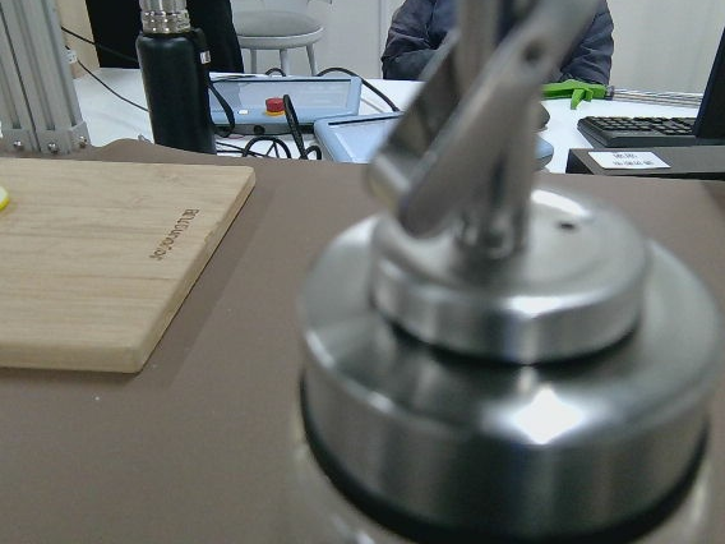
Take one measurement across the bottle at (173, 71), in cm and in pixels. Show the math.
Physical span ~ 7.1 cm
Endpoints: (141, 74), (206, 70)
Apparent span = sqrt((206 - 141)**2 + (74 - 70)**2) = 65 px
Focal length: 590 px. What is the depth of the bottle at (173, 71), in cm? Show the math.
Depth = focal length * physical span / apparent span = 590 * 7.1 / 65 = 64.4 cm
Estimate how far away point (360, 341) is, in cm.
14.4
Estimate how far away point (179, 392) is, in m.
0.30
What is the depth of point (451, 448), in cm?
12.9
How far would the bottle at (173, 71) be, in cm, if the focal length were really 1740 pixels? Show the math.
Depth = focal length * physical span / apparent span = 1740 * 7.1 / 65 = 190.1 cm
